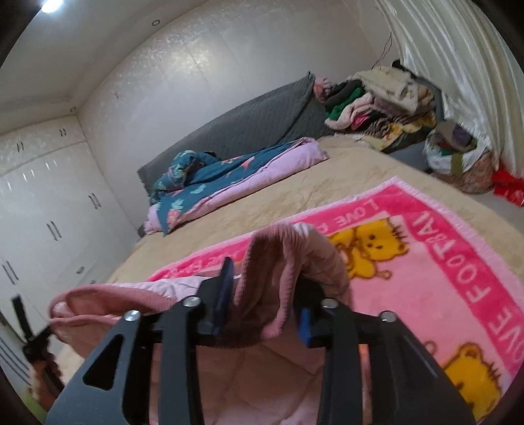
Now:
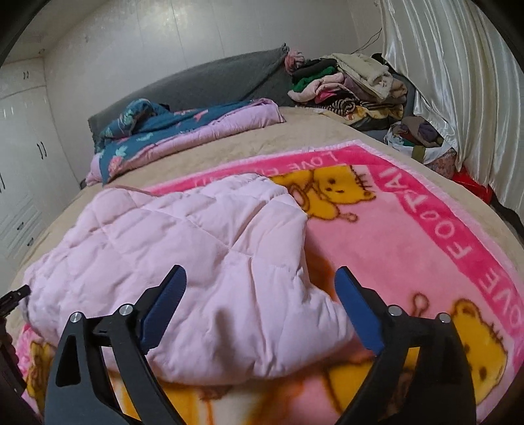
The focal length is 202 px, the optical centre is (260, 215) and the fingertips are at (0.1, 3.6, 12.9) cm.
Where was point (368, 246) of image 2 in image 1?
[396, 301]
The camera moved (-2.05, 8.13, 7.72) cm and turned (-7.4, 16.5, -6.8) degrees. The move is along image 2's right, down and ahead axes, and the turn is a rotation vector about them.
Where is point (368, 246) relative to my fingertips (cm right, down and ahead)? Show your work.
Same point in image 1: (396, 301)
Lens distortion: too large to triangulate
Depth ≈ 23.5 cm
Right of the camera ≈ 14.2 cm
Down from the camera ≈ 4.2 cm
From the fingertips = (right, down, depth) - fingertips = (14.2, 4.2, 23.5) - (0.1, 3.6, 12.9) = (14.1, 0.6, 10.6) cm
Between the fingers? no
